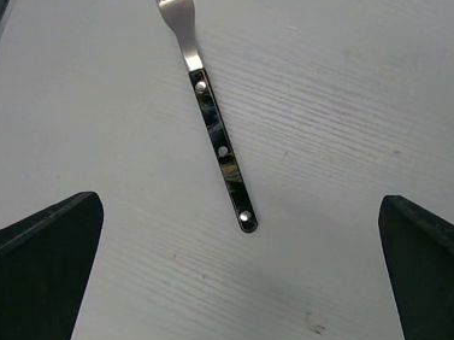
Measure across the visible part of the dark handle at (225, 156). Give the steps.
Actual span ≈ 11.4 cm
Edge pixels: (196, 70), (251, 231)
Span in pixels = √((251 - 196)² + (231 - 70)²) = 170 px
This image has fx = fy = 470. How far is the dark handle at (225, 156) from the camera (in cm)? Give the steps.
Depth = focal length × actual span / span in pixels = 470 × 11.4 / 170 = 31.5 cm
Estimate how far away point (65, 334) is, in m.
0.12
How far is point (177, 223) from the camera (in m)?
0.32
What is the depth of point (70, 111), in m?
0.33
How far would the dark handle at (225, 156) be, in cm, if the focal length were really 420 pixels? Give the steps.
Depth = focal length × actual span / span in pixels = 420 × 11.4 / 170 = 28.2 cm
